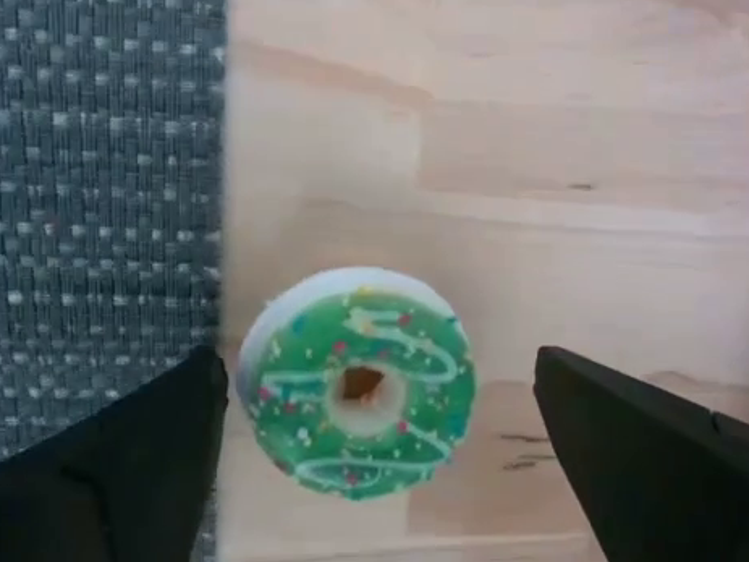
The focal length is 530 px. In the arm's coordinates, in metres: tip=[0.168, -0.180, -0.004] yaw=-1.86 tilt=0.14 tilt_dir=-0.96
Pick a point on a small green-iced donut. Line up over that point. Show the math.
Small green-iced donut: at (390, 397)
Going straight down, the gripper lands at: (387, 367)
Error right in the picture ~ 0.001 m
Error up in the picture ~ -0.007 m
Picture right, in the arm's axes = (cos(yaw), sin(yaw)) = (cos(-1.86), sin(-1.86)) = (-0.285, -0.958)
Picture up, in the arm's axes = (-sin(yaw), cos(yaw)) = (0.958, -0.285)
Move = error right * picture right + error up * picture up = 0.001 * (-0.285, -0.958) + (-0.007) * (0.958, -0.285) = (-0.007, 0.001) m
Target = tip + move = (0.168, -0.180) + (-0.007, 0.001) = (0.161, -0.179) m
Distance to move = sqrt((-0.007)**2 + 0.001**2) = 0.007 m
Lined up already (within 0.02 m)? 0.007 < 0.02, so yes
